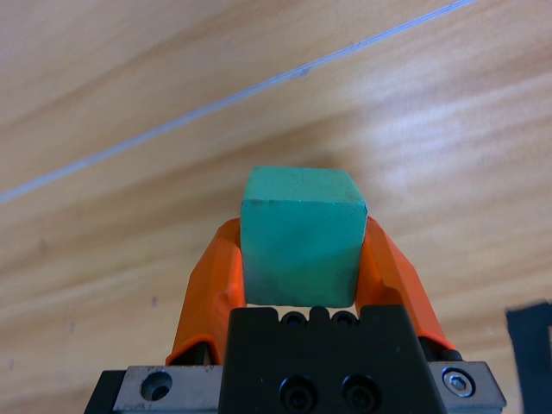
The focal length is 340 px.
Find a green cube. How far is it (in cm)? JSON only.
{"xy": [304, 215], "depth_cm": 10.8}
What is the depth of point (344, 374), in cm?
6.4
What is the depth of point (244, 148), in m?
0.16
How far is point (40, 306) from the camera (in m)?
0.22
